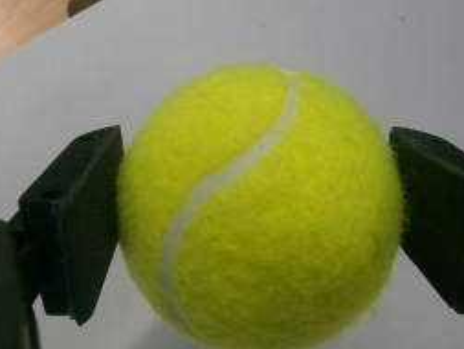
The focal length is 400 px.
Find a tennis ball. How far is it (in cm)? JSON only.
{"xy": [259, 191], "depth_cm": 7.7}
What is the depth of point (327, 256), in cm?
7.8
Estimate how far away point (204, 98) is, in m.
0.088
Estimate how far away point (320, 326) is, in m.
0.085
